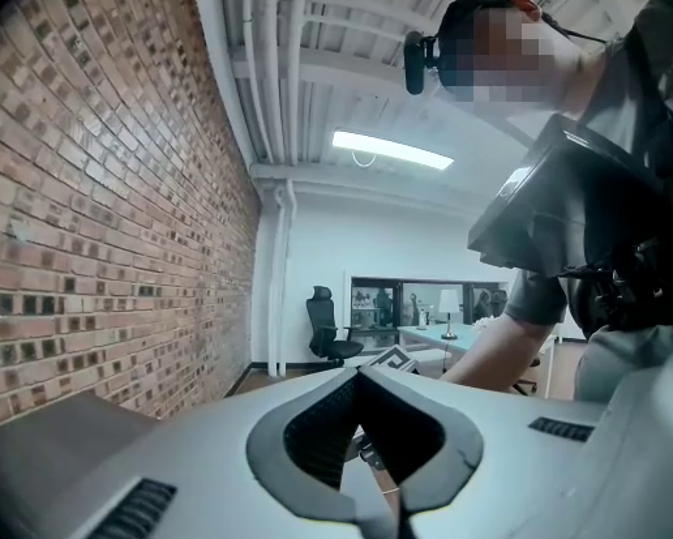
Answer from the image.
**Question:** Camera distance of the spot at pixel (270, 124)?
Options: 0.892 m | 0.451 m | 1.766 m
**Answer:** 1.766 m

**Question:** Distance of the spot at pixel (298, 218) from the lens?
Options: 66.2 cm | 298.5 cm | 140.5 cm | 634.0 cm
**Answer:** 298.5 cm

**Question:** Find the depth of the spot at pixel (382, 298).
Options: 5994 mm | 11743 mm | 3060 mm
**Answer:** 3060 mm

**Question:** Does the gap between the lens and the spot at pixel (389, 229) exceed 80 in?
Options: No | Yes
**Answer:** Yes

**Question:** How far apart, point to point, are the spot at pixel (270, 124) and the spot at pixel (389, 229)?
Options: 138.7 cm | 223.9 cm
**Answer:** 223.9 cm

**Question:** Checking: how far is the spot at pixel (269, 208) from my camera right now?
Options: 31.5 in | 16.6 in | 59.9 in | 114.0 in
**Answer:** 114.0 in

